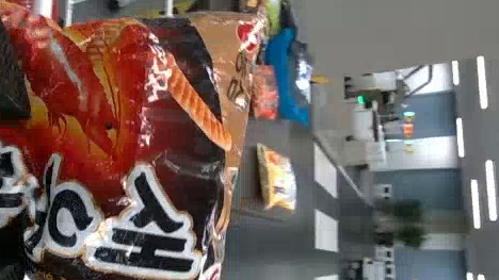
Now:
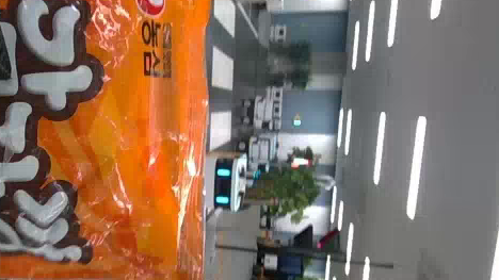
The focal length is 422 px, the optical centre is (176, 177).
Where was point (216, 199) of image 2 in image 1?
out of view
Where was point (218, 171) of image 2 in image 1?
out of view
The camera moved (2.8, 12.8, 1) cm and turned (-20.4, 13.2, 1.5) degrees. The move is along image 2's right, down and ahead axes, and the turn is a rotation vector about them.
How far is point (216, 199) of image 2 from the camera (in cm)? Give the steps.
In image 1: out of view, so can't triangulate
Estimated depth: about 403.4 cm
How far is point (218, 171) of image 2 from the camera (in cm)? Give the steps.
In image 1: out of view, so can't triangulate
Estimated depth: about 401.6 cm
